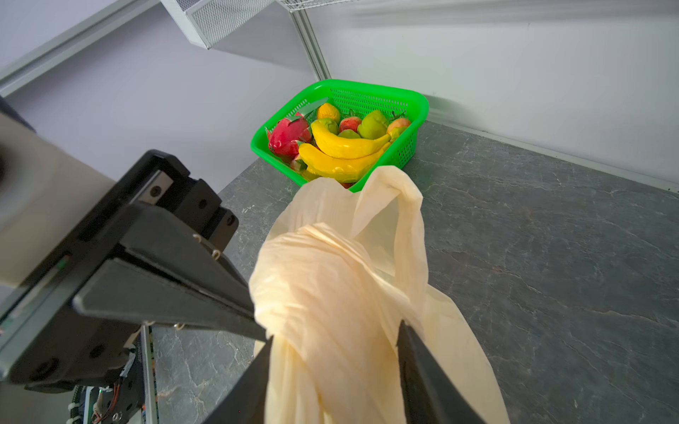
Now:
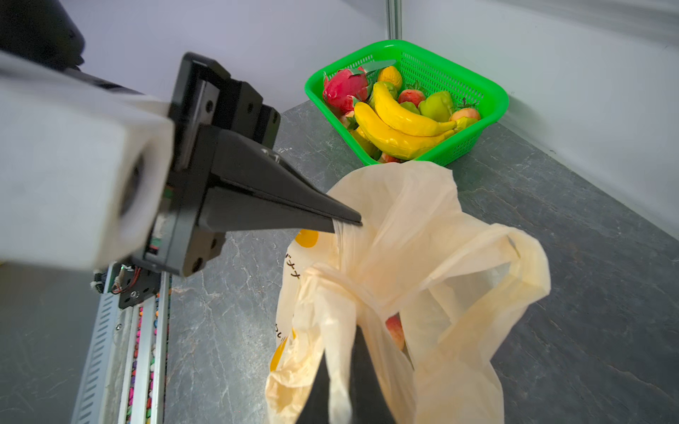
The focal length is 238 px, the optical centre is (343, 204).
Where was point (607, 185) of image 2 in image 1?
[537, 145]
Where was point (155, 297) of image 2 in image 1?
[141, 411]
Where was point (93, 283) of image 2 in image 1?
[70, 420]
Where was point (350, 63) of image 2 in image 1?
[288, 111]
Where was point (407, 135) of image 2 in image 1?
[349, 160]
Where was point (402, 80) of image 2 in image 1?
[338, 112]
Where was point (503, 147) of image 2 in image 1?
[442, 141]
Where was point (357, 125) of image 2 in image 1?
[306, 165]
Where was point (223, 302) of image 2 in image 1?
[214, 389]
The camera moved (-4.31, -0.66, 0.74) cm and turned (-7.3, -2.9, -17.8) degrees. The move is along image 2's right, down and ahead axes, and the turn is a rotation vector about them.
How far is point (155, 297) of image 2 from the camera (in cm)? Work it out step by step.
Match in image 1: (141, 411)
Lens distortion: small, but non-square pixels can throw off triangulation
Depth by eye ~ 43.3 cm
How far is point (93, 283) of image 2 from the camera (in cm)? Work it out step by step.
Match in image 1: (70, 420)
Lens distortion: small, but non-square pixels can throw off triangulation
Depth by eye ~ 47.4 cm
